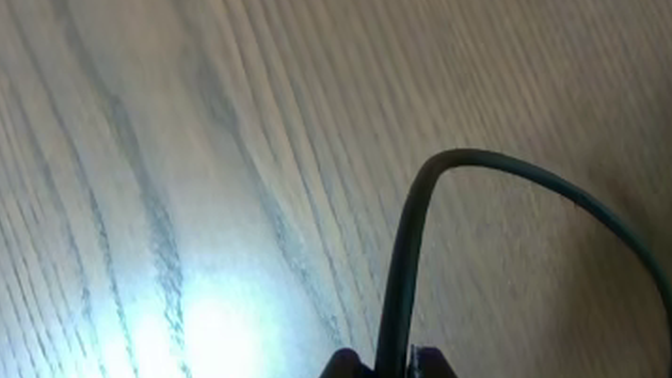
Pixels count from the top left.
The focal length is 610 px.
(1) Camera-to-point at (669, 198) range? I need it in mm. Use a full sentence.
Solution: The estimated depth of the point at (669, 198) from the camera is 224 millimeters.
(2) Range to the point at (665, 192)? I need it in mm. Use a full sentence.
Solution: The distance between the lens and the point at (665, 192) is 225 millimeters.
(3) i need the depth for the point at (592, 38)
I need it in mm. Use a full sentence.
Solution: The z-distance from the camera to the point at (592, 38) is 233 millimeters.
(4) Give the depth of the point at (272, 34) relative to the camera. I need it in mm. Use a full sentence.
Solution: The estimated depth of the point at (272, 34) from the camera is 252 millimeters.
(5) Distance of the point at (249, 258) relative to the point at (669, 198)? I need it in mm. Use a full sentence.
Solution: In the real scene, the point at (669, 198) and the point at (249, 258) are separated by 164 millimeters, point to point.
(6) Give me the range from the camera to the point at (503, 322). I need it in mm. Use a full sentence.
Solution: The distance between the camera and the point at (503, 322) comes out to 229 millimeters.
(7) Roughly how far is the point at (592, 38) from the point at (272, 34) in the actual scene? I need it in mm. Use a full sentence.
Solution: Taking depth into account, the point at (592, 38) and the point at (272, 34) are 129 millimeters apart.
